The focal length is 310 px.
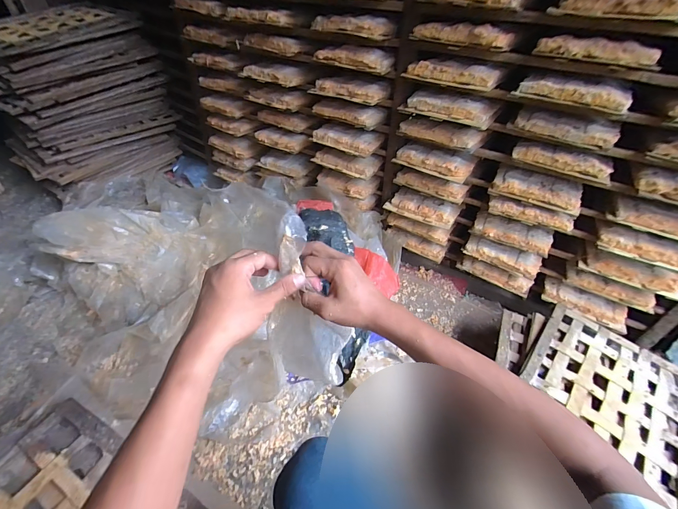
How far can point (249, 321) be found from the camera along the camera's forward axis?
29.7 cm

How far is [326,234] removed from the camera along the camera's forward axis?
37.45 inches

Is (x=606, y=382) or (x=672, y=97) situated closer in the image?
(x=672, y=97)

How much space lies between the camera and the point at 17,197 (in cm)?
145.6

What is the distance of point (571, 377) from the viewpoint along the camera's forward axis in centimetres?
74.0

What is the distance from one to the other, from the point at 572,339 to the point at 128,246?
1.35 meters

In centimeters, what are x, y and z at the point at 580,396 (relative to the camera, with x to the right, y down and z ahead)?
(55.8, 32.8, 71.5)

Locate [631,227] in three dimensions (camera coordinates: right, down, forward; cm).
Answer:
(72.9, -6.6, 77.0)

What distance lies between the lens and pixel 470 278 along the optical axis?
1114 mm

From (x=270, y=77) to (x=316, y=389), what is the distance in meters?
0.97

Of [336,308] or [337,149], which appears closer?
[336,308]

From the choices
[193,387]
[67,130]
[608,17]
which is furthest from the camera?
[67,130]

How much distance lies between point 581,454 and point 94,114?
5.619 feet

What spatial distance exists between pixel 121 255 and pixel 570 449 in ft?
3.91

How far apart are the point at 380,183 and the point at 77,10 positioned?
4.430 feet

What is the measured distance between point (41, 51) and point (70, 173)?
1.424ft

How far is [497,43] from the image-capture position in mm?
677

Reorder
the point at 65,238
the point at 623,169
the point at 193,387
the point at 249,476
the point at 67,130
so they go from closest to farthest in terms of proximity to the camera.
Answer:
the point at 193,387 < the point at 249,476 < the point at 623,169 < the point at 65,238 < the point at 67,130

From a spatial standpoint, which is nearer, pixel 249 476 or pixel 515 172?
pixel 249 476

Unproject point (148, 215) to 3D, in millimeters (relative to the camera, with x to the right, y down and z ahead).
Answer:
(-636, -130, 1032)

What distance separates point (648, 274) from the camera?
807mm

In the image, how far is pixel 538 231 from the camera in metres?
0.93

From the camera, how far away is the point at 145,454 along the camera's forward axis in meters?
0.21
